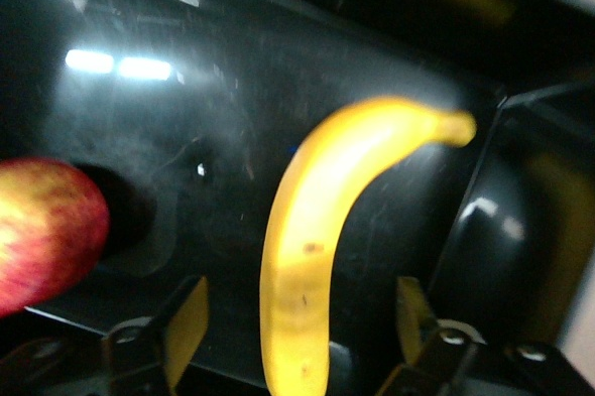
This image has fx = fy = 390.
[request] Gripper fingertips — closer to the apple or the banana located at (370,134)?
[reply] The banana.
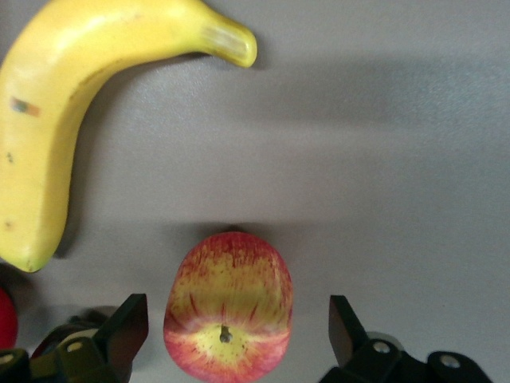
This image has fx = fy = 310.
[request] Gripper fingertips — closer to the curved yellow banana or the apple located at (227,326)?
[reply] The apple.
